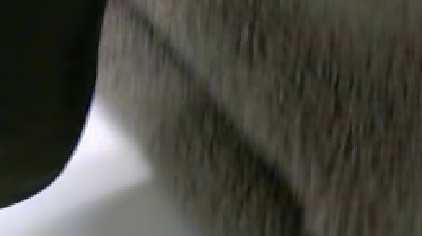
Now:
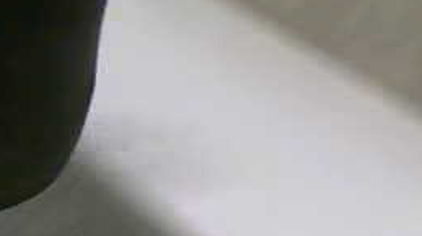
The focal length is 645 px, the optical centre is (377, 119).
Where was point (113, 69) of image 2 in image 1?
out of view
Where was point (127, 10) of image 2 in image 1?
out of view
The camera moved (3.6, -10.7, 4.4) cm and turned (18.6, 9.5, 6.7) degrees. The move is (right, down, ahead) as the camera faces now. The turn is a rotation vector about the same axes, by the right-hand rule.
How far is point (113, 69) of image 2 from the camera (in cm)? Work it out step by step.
In image 1: out of view, so can't triangulate
Depth by eye ≈ 53.1 cm
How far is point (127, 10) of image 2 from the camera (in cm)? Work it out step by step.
In image 1: out of view, so can't triangulate
Depth by eye ≈ 67.8 cm
